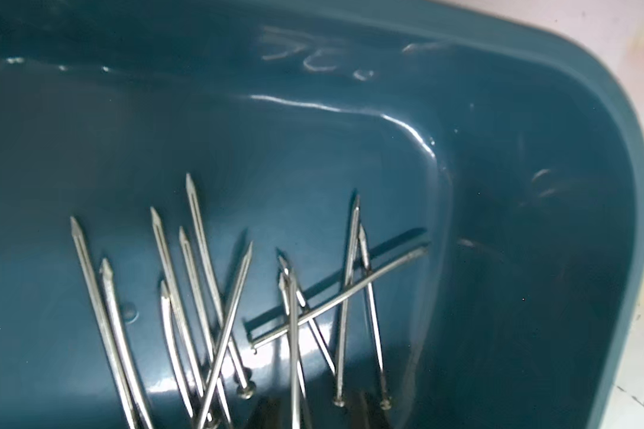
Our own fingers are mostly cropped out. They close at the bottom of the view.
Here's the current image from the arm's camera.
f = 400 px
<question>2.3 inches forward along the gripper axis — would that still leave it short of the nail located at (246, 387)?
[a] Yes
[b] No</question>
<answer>b</answer>
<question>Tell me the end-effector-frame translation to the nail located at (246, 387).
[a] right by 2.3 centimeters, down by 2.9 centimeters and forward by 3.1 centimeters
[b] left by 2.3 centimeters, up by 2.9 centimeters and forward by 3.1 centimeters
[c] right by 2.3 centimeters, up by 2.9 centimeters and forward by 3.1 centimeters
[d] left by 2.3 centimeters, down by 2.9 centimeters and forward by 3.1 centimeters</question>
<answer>d</answer>
